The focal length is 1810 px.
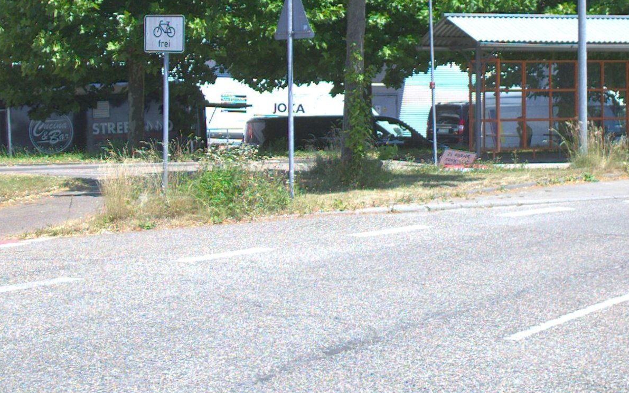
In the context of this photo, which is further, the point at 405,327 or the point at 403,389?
the point at 405,327

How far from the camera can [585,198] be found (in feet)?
80.8

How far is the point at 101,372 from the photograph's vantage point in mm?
10294

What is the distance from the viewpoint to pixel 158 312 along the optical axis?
1317cm

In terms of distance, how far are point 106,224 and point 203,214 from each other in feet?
3.66

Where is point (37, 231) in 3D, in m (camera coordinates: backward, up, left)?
(-21.07, -0.41, 3.23)

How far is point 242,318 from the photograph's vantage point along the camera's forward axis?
504 inches

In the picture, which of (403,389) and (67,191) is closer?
(403,389)

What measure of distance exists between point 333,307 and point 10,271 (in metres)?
3.85

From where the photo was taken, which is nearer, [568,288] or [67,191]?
[568,288]

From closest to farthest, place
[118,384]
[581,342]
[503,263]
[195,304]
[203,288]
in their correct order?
[118,384] < [581,342] < [195,304] < [203,288] < [503,263]

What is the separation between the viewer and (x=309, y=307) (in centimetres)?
1348

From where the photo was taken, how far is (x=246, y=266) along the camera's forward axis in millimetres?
16374

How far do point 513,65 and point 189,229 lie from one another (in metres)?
15.7

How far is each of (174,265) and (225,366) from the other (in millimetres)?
5800

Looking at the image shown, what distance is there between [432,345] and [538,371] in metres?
1.12

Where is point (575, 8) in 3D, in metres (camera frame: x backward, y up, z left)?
(-35.91, 3.72, -5.20)

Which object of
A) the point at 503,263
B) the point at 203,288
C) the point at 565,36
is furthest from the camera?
the point at 565,36

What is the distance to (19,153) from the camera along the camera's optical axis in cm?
3414

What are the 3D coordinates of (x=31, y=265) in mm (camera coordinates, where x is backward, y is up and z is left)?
(-16705, -628, 2611)

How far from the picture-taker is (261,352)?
11.2 m

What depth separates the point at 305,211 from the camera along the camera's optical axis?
2122 cm

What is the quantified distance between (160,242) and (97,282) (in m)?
3.92
